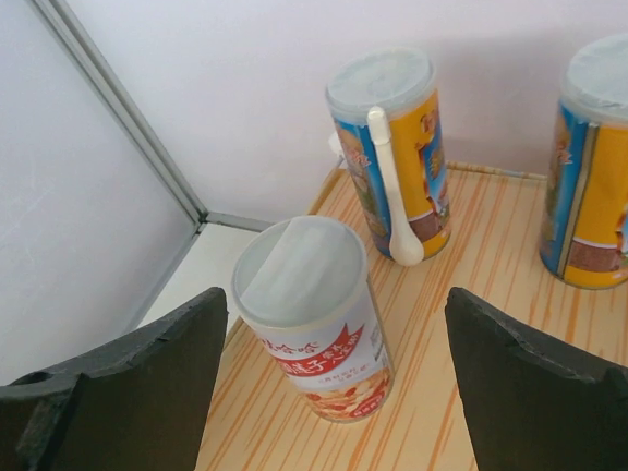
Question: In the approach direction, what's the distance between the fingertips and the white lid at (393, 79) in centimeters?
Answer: I'd say 14.1 cm.

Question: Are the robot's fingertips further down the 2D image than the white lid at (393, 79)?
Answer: Yes.

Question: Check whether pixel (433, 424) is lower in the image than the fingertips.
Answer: Yes.

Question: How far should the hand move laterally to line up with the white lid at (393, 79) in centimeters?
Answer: I'd say 3.2 cm right.

